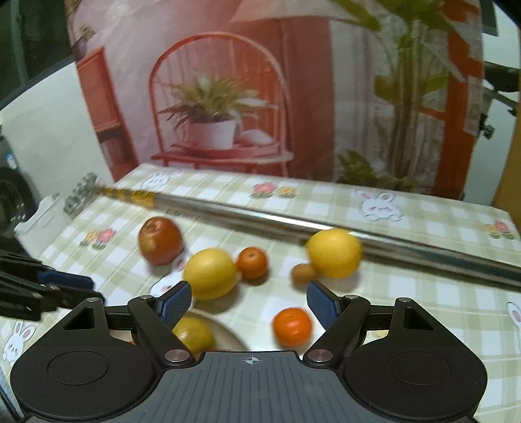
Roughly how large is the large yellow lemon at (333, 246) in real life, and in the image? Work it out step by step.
Actual span: about 5.2 cm
Edge pixels: (330, 229), (340, 278)
Apparent span = sqrt((340 - 330)^2 + (278 - 229)^2) = 50 px
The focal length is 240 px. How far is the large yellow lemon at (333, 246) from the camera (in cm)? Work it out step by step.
Depth = focal length * actual span / apparent span = 240 * 5.2 / 50 = 25.0 cm
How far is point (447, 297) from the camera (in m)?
0.204
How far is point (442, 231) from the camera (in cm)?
28.3
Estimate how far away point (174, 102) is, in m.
0.597
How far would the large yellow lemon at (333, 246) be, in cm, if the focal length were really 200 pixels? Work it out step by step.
Depth = focal length * actual span / apparent span = 200 * 5.2 / 50 = 20.8 cm
